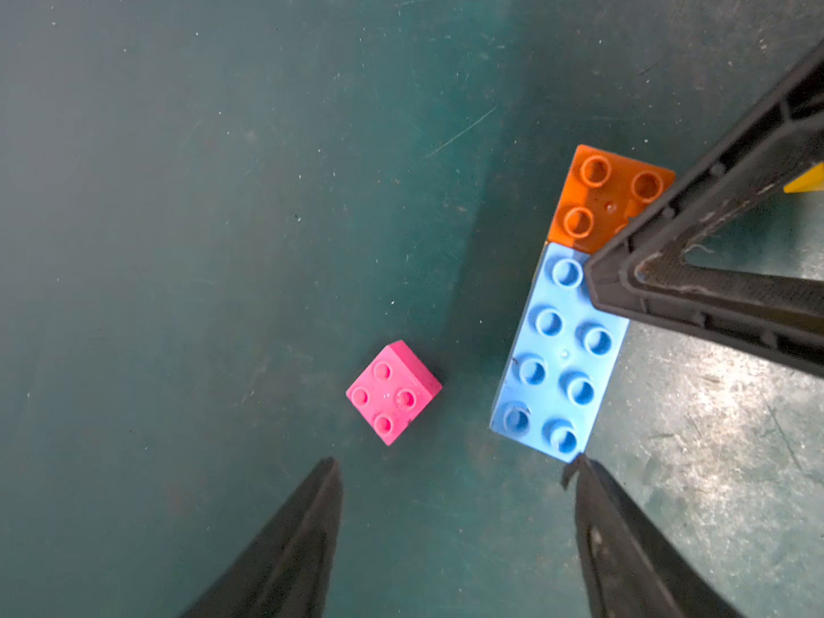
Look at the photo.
- If this photo were printed on clear film and viewed from the back, would the loose pink brick at (393,391) be on the right or left of the blue brick at (561,367)? Format: JSON
- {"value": "right"}
- Should I tell a person facing the camera to turn to their right from the blue brick at (561,367) to find the loose pink brick at (393,391)? Format: JSON
- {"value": "yes"}
